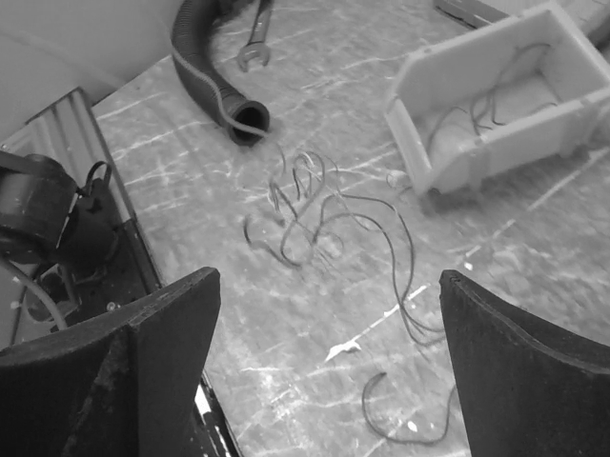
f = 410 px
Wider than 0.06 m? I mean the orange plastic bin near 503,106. Yep
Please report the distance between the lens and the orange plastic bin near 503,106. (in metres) About 0.426 m
